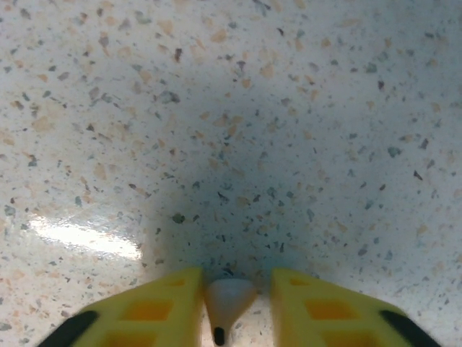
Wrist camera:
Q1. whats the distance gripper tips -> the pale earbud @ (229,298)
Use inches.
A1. 0.3 inches

